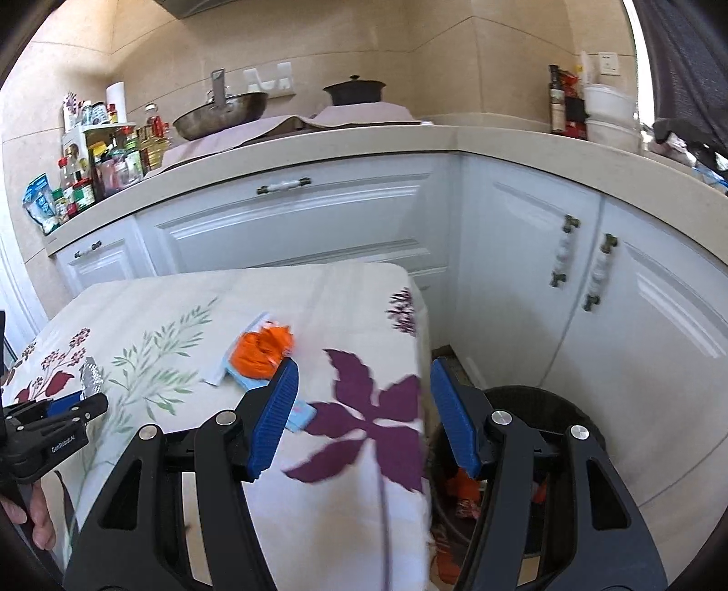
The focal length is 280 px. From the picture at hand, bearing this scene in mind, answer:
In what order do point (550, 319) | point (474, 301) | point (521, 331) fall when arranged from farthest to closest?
point (474, 301) > point (521, 331) > point (550, 319)

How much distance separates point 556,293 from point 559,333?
0.238ft

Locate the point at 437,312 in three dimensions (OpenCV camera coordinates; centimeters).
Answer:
(22.2, 5.8, 84.9)

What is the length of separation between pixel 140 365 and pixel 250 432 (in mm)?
266

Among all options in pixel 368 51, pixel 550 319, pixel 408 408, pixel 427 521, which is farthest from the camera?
pixel 368 51

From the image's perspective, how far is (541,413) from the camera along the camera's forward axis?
0.355m

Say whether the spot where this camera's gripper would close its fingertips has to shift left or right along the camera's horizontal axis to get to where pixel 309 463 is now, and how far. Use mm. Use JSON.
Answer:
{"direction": "left", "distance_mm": 36}

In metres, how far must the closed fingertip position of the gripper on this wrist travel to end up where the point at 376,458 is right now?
0.069

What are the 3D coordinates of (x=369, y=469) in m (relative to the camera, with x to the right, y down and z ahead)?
(0.002, 0.106, 0.145)

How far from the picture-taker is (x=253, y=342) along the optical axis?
0.196m

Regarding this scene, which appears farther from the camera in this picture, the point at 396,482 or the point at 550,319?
the point at 550,319

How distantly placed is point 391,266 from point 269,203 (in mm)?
361

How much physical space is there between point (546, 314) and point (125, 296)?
0.767 metres

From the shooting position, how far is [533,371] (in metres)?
0.489

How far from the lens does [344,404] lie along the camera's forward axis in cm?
18.9

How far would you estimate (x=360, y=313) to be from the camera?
11.03 inches

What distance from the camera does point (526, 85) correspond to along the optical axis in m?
0.557

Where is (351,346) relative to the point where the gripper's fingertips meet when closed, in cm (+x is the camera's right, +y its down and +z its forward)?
(-1.3, 1.0, 11.3)

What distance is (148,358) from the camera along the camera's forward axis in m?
0.237

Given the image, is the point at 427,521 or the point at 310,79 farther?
the point at 310,79

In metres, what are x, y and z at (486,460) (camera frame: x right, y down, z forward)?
(0.033, 0.046, 0.062)

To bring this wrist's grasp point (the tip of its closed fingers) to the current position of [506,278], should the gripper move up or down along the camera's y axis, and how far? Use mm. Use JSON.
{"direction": "up", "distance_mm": 68}

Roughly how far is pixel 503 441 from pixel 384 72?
4.096ft

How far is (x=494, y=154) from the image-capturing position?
45.0 cm

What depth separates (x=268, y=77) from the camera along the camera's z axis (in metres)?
0.759

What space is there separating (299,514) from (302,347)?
14.8 cm

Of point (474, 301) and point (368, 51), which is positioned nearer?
point (474, 301)
